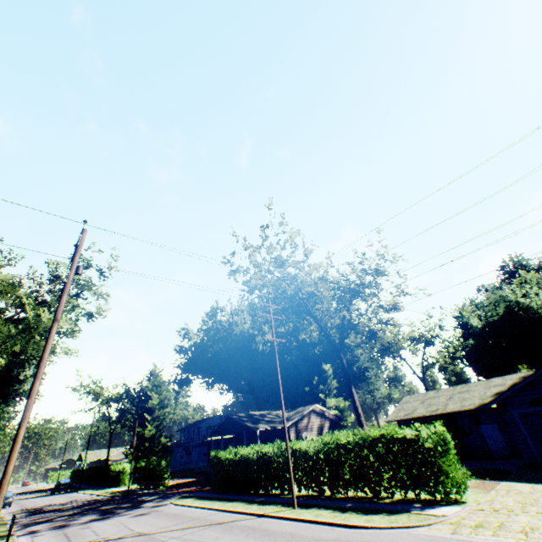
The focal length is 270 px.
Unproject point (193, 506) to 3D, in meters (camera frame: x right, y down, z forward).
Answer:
(-5.23, 15.91, 18.28)

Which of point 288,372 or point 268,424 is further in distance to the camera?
point 288,372

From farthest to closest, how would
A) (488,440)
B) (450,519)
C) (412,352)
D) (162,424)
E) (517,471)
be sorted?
(162,424) > (412,352) > (488,440) > (517,471) > (450,519)

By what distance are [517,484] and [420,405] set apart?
14.7 m

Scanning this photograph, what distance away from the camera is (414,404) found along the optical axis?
2791 centimetres

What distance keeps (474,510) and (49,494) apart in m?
62.1

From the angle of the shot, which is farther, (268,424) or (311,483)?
(268,424)

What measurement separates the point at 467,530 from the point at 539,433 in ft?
42.1

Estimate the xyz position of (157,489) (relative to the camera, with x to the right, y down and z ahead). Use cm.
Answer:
(-1263, 2445, 3027)

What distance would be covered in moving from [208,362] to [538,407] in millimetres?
59369

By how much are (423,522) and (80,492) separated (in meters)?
50.2

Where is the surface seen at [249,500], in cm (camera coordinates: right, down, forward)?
(-137, 1462, 1723)

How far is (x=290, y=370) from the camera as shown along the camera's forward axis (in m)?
59.2

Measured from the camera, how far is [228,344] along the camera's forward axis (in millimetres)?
62938

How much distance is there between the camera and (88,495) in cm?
3409

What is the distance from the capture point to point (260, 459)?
20.2 metres

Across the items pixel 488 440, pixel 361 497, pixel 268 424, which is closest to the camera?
pixel 361 497

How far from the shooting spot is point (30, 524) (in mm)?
20203

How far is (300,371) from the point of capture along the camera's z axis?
5969 centimetres

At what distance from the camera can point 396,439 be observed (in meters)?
13.6

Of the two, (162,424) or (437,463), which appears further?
(162,424)

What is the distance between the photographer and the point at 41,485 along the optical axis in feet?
244

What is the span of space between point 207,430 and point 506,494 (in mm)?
64072
